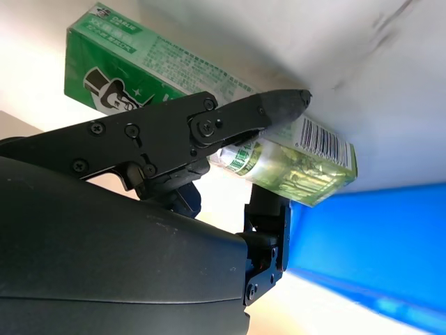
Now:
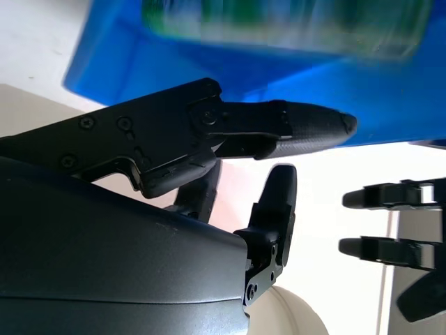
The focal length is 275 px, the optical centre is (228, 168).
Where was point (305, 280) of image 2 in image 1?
out of view
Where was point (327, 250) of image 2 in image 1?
out of view
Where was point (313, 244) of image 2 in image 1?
out of view
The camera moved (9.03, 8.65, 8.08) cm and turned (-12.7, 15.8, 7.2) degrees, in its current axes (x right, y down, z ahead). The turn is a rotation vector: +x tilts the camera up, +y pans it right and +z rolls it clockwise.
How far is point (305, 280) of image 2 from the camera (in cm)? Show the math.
In image 1: out of view, so can't triangulate
Depth ≈ 57.2 cm
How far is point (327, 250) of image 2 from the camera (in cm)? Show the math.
In image 1: out of view, so can't triangulate
Depth ≈ 59.7 cm
